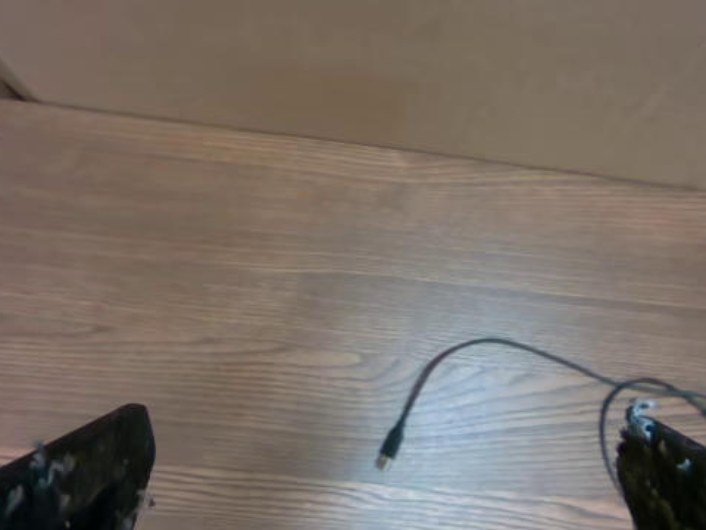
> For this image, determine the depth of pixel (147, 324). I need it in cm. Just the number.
51.2
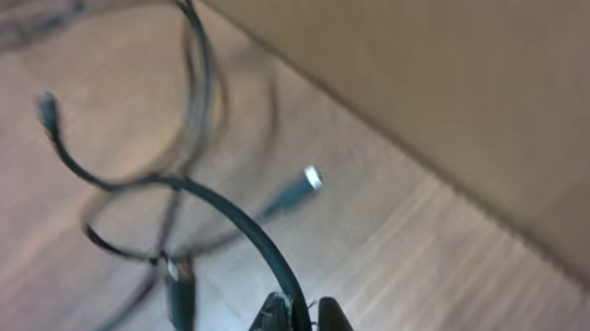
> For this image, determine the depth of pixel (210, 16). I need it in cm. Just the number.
34.5
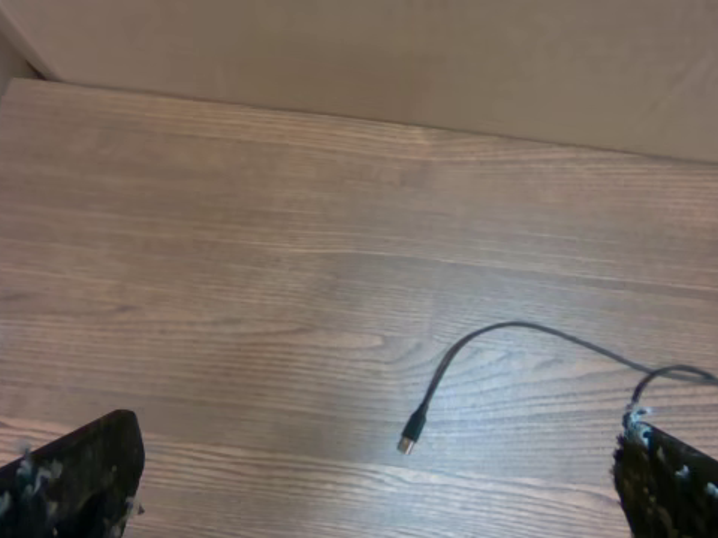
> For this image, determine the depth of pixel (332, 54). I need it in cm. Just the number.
49.0
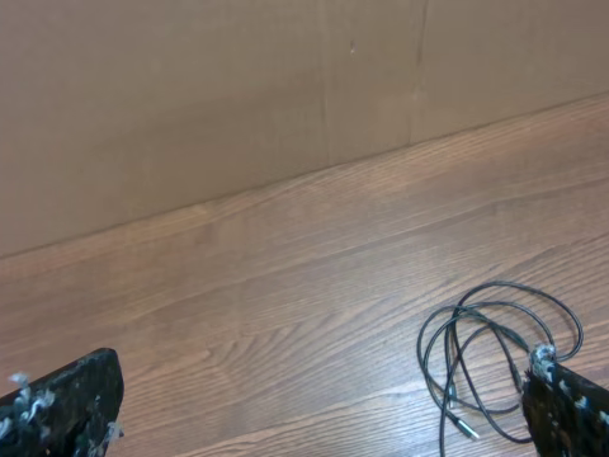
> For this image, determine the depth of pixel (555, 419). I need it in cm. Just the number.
8.1
